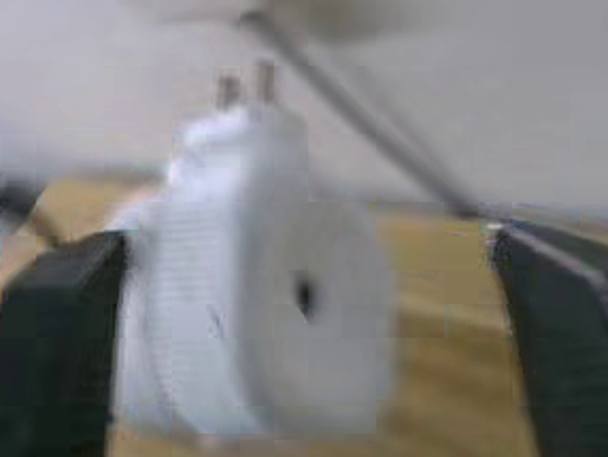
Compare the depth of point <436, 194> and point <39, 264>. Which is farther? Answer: Point <436, 194>
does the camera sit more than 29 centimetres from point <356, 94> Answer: Yes
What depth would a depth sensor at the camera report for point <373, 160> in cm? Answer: ~43.4 centimetres
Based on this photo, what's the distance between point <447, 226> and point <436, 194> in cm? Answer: ~2.4 centimetres
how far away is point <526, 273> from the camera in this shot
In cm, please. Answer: ~10.0 centimetres
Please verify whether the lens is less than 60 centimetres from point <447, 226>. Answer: Yes
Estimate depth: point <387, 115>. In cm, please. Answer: ~38.8 centimetres
